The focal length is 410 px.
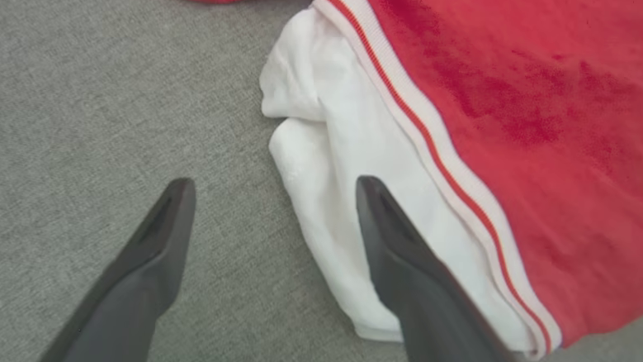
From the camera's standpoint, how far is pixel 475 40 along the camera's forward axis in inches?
6.46

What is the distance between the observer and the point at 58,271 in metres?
0.13

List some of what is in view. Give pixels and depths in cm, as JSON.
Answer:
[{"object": "bunched white sleeve", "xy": [323, 152], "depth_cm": 15.0}]

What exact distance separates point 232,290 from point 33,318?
68 millimetres

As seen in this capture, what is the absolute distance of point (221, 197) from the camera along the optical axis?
14.9cm

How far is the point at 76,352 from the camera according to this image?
5.9 centimetres

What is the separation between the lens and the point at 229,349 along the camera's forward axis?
138 mm

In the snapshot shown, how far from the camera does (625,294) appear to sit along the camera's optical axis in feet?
0.54

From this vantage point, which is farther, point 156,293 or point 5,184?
point 5,184

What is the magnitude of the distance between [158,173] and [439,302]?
0.11m

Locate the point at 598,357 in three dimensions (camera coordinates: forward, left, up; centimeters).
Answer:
(17.3, -10.7, -6.9)

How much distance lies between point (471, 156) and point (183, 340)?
0.12m

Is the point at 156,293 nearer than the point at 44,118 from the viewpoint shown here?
Yes

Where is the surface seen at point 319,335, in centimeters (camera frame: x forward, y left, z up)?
(14.7, 0.1, -5.5)

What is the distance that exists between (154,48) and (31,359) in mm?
125

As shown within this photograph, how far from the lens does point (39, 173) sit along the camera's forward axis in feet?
0.44

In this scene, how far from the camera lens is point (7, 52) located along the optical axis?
0.14 m

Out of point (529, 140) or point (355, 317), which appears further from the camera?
point (529, 140)
